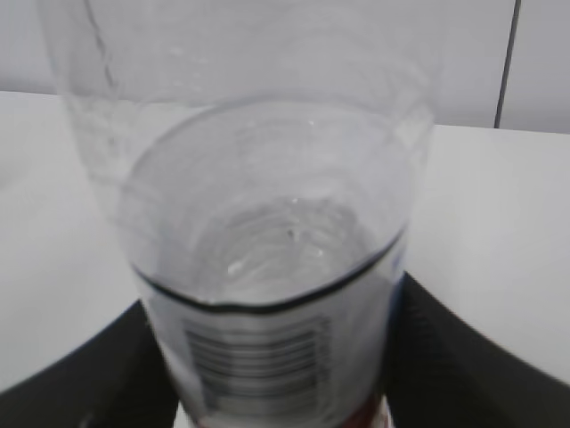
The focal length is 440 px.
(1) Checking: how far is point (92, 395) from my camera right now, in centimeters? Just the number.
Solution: 6
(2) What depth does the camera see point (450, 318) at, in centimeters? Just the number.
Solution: 9
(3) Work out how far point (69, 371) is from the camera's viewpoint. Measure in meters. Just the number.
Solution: 0.07
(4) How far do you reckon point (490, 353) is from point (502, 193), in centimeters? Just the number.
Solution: 23
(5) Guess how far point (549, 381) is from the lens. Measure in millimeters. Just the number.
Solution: 68
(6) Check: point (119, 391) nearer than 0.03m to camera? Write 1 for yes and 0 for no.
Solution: 0
